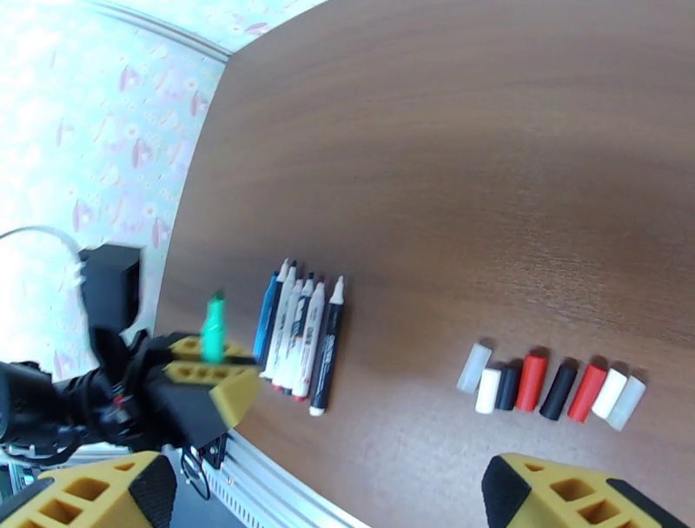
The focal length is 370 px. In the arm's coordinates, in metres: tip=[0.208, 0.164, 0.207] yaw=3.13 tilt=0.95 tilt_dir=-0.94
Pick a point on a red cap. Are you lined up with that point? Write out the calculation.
Red cap: pixel (592, 382)
Going straight down, the gripper lands at: (514, 405)
Offset right in the image ≈ 0.060 m
Offset up in the image ≈ 0.011 m
Image right, in the arm's axes = (cos(yaw), sin(yaw)) = (cos(3.13), sin(3.13)) = (-1.000, 0.012)
Image up, in the arm's axes = (-sin(yaw), cos(yaw)) = (-0.012, -1.000)
Move = offset right × image right + offset up × image up = 0.060 × (-1.000, 0.012) + 0.011 × (-0.012, -1.000) = (-0.060, -0.010) m
Goal = tip + move = (0.208, 0.164) + (-0.060, -0.010) = (0.148, 0.154) m
Distance to move = √((-0.060)² + (-0.010)²) = 0.061 m
Lined up (within 0.02 m)? 0.061 ≥ 0.02, so no
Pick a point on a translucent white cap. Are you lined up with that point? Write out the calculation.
Translucent white cap: pixel (479, 356)
Going straight down, the gripper lands at: (514, 405)
Offset right in the image ≈ -0.027 m
Offset up in the image ≈ 0.039 m
Image right, in the arm's axes = (cos(yaw), sin(yaw)) = (cos(3.13), sin(3.13)) = (-1.000, 0.012)
Image up, in the arm's axes = (-sin(yaw), cos(yaw)) = (-0.012, -1.000)
Move = offset right × image right + offset up × image up = -0.027 × (-1.000, 0.012) + 0.039 × (-0.012, -1.000) = (0.027, -0.039) m
Goal = tip + move = (0.208, 0.164) + (0.027, -0.039) = (0.235, 0.125) m
Distance to move = √(0.027² + (-0.039)²) = 0.047 m
Lined up (within 0.02 m)? 0.047 ≥ 0.02, so no
